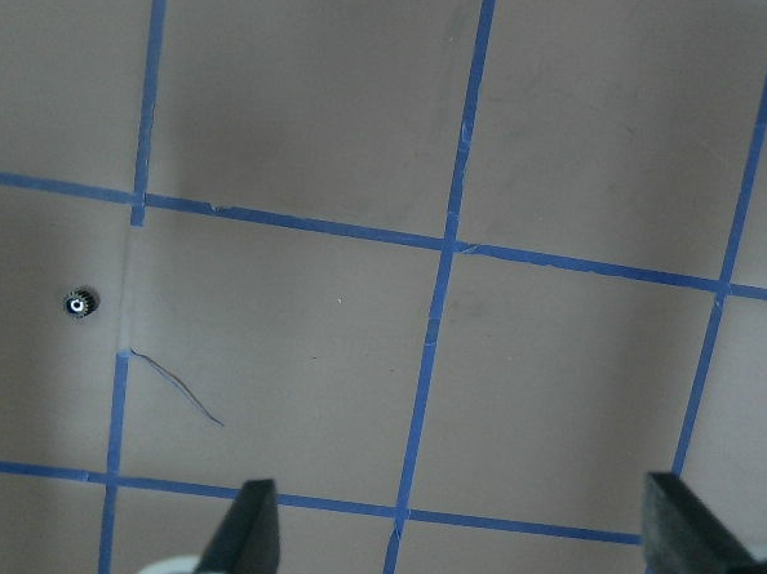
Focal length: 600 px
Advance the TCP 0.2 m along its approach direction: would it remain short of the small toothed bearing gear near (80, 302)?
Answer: Yes.
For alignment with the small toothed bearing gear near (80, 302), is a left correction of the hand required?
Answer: Yes.
